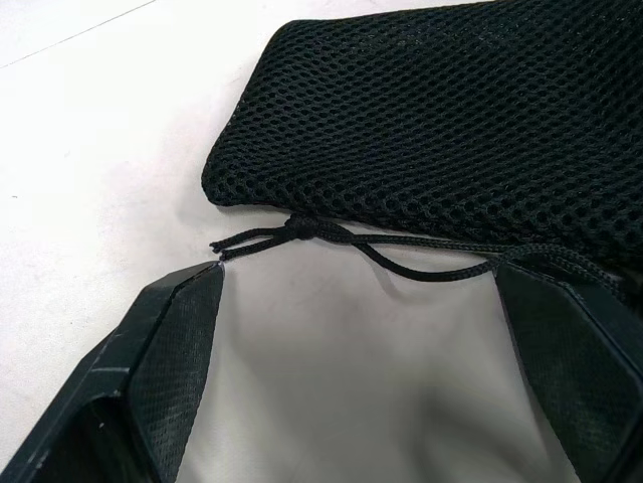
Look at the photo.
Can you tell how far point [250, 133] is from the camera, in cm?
12.4 cm
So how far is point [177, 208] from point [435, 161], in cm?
7.8 cm
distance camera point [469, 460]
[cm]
8.0 cm
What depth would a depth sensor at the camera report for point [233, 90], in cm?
15.1 cm
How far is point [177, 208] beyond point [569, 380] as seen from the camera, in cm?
5.5 cm
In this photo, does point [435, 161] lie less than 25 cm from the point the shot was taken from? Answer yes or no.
yes
